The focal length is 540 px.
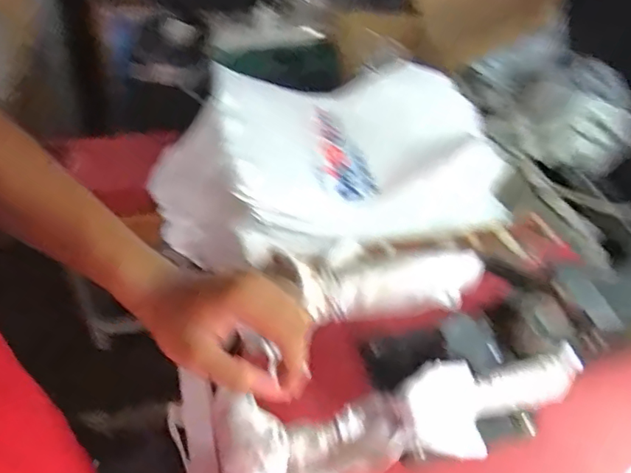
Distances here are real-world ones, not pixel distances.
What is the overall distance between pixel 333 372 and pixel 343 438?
191 millimetres

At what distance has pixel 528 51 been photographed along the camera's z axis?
1171mm

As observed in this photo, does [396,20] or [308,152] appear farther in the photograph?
[396,20]

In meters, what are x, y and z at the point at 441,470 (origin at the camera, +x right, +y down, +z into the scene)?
(0.113, 0.212, 0.493)

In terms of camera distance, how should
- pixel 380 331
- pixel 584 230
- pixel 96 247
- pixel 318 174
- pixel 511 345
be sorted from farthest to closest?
1. pixel 584 230
2. pixel 318 174
3. pixel 380 331
4. pixel 511 345
5. pixel 96 247

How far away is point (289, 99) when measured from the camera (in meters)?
0.941

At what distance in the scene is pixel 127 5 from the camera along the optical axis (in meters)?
1.637

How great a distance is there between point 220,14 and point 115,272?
115.2 centimetres

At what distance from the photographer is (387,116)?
94.1 centimetres

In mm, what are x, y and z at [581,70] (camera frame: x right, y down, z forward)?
(505, -317, 1054)

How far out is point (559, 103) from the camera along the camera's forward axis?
1.011 meters

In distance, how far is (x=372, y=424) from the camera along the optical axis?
0.383m

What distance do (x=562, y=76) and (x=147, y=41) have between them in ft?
3.610

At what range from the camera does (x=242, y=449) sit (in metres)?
0.368

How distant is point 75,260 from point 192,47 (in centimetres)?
116.4

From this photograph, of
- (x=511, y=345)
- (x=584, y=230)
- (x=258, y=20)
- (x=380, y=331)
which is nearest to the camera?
(x=511, y=345)

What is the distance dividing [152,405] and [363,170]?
0.954m

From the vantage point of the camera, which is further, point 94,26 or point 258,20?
point 94,26

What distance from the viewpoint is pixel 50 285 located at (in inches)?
58.77

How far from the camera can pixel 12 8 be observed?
5.273 feet

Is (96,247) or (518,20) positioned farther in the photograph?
(518,20)

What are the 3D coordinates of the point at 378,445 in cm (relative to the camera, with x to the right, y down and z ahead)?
(4.2, 14.1, 36.5)

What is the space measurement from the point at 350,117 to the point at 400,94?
3.68 inches
